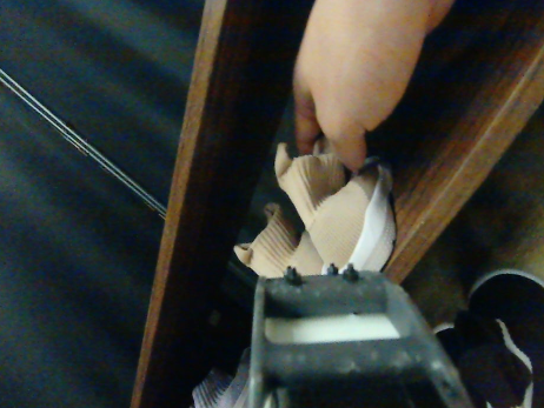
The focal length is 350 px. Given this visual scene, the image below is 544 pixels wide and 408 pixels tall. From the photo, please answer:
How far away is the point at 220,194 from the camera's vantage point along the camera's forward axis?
0.838 feet

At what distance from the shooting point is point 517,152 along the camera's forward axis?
0.956 feet

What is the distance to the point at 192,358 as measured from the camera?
39.6 cm

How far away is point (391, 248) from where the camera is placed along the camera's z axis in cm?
17.9

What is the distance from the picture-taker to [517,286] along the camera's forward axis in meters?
0.231
